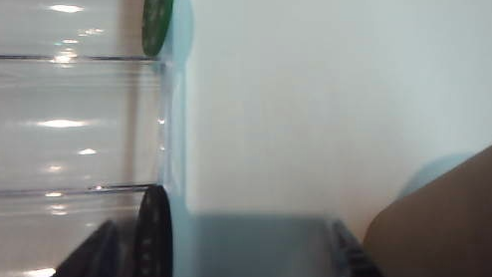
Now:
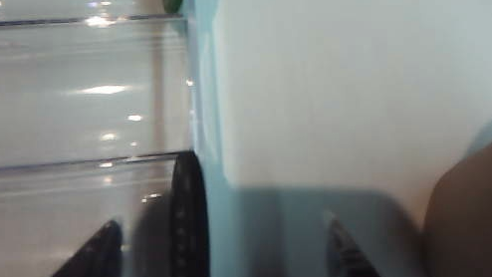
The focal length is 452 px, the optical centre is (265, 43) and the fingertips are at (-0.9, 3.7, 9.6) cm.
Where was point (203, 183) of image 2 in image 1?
[169, 214]
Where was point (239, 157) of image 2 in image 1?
[201, 188]
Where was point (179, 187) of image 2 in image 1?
[147, 217]
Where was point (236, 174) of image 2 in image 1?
[197, 205]
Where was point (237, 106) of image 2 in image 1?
[203, 142]
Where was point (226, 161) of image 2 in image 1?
[189, 192]
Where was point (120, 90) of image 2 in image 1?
[95, 122]
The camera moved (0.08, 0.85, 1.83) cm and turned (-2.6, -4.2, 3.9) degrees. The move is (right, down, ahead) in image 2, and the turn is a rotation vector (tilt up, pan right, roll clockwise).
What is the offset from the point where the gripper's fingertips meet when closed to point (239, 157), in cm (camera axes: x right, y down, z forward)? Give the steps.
In image 1: (201, 188)
Lens distortion: small, but the parallax is too slight for a reliable depth
Estimated depth ≈ 13.3 cm
Right of the camera = (x - centre x) × depth / focal length = (239 - 265) × 13.3 / 452 = -0.8 cm
Down from the camera = (y - centre y) × depth / focal length = (157 - 43) × 13.3 / 452 = 3.4 cm
From the fingertips = (right, down, depth) - fingertips = (-0.8, 3.4, 13.3) - (-0.9, 3.7, 9.6) = (0.1, -0.3, 3.7) cm
Would the fingertips close on that exact spot? no
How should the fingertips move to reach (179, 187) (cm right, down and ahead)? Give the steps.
In image 1: (147, 217)
Lens distortion: small
Without the rotation = (147, 217) rotated by (2.6, 4.2, -3.9) degrees = (194, 198)
Disparity in x = 194 - 179 = 15 px
Pixels from centre = 194 - 265 = -71 px
Depth = (focal length × move right - pixels from centre × move ahead) / disparity = (452 × 0.08 - (-71) × 1.83) / 15 = (36.16 - (-129.93)) / 15 = 166.09 / 15 = 11.1 cm
Right of the camera = (x - centre x) × depth / focal length = (179 - 265) × 11.1 / 452 = -2.1 cm
Down from the camera = (y - centre y) × depth / focal length = (187 - 43) × 11.1 / 452 = 3.5 cm
From the fingertips = (right, down, depth) - fingertips = (-2.1, 3.5, 11.1) - (-0.9, 3.7, 9.6) = (-1.2, -0.2, 1.5) cm
Would the fingertips close on that exact spot? maybe
